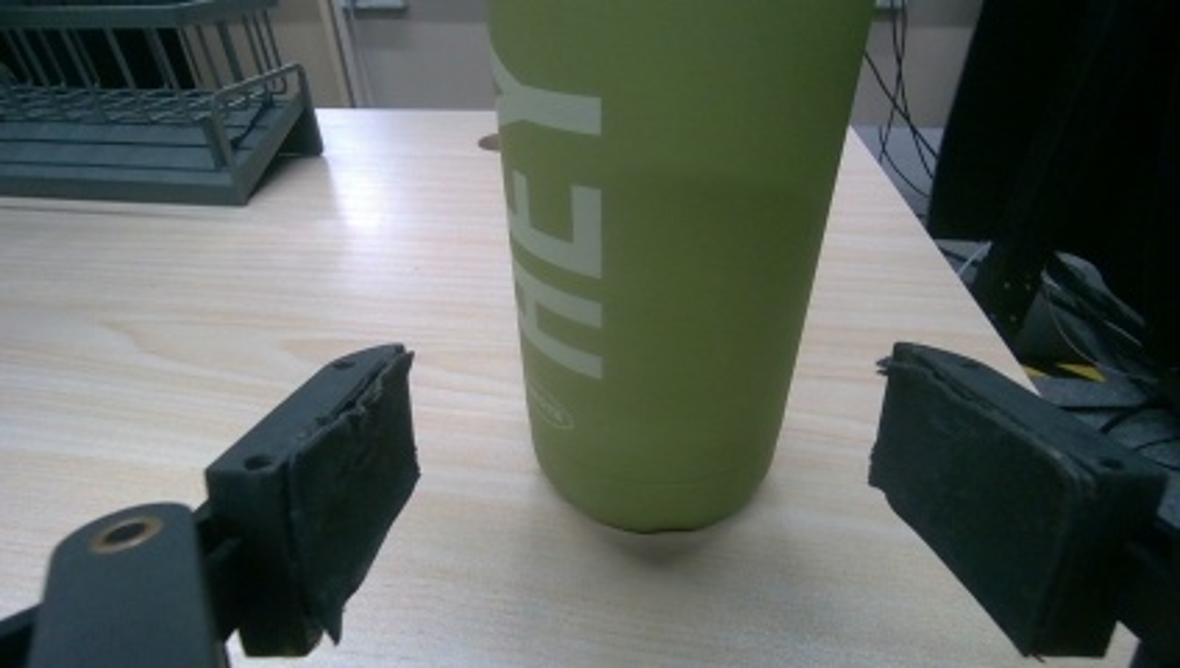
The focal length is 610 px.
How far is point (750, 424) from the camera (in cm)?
14.1
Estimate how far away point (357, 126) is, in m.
0.489
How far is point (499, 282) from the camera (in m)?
0.274
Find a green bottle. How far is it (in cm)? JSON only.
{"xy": [669, 251], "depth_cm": 10.9}
